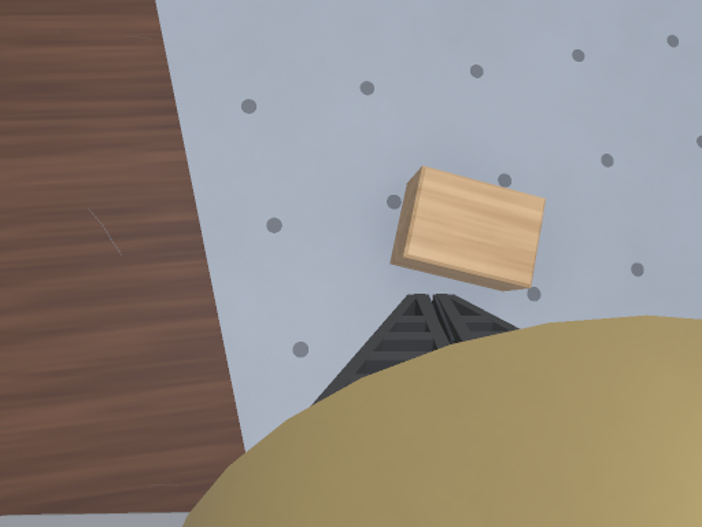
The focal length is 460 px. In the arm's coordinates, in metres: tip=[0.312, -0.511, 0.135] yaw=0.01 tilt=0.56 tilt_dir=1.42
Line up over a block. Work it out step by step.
Block: pixel (468, 231)
Where the gripper would land: (370, 315)
Gap right in the picture ≈ 0.033 m
Gap up in the picture ≈ 0.032 m
Picture right, in the arm's axes = (cos(yaw), sin(yaw)) = (cos(0.01), sin(0.01)) = (1.000, 0.010)
Picture up, in the arm's axes = (-sin(yaw), cos(yaw)) = (-0.010, 1.000)
Move = gap right × picture right + gap up × picture up = 0.033 × (1.000, 0.010) + 0.032 × (-0.010, 1.000) = (0.033, 0.032) m
Target = tip + move = (0.312, -0.511) + (0.033, 0.032) = (0.345, -0.479) m
Distance to move = √(0.033² + 0.032²) = 0.046 m
Lined up already (within 0.02 m)? 0.046 ≥ 0.02, so no
